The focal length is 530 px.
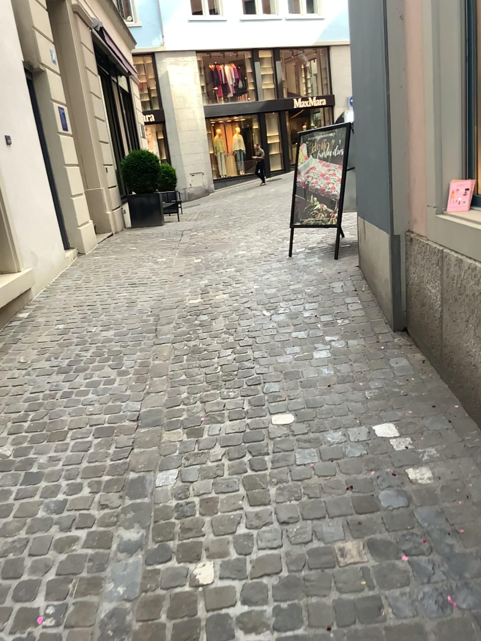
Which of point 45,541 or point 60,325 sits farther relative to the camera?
point 60,325

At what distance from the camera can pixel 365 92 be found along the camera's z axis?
3301 millimetres

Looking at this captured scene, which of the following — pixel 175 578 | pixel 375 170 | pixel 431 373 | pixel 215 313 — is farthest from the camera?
pixel 215 313

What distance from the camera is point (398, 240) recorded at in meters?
3.15

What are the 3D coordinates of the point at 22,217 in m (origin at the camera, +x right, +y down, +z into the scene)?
(-1.93, -0.85, 4.73)

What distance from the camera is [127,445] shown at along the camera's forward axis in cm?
253

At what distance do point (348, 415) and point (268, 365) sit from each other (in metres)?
0.71

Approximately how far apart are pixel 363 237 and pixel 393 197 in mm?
812

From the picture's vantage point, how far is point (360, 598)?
1.61 m

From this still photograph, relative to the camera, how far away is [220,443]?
2.46 metres

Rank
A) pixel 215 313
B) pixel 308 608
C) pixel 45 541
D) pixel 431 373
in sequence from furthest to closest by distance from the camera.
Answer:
pixel 215 313, pixel 431 373, pixel 45 541, pixel 308 608

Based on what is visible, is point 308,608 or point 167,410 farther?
point 167,410

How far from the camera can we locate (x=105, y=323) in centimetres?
405

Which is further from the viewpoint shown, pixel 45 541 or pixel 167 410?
pixel 167 410

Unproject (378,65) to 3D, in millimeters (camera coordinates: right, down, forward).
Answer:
(807, -1444, 3090)

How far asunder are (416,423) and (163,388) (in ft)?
4.53

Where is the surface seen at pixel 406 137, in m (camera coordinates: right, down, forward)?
(0.91, -0.96, 2.91)

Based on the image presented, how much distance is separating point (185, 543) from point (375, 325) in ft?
6.46

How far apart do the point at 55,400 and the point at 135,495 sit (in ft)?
3.42

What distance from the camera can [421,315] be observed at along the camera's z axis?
2.86 m

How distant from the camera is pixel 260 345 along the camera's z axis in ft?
11.1

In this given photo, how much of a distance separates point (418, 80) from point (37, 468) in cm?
262

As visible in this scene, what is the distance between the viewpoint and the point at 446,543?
1.76m
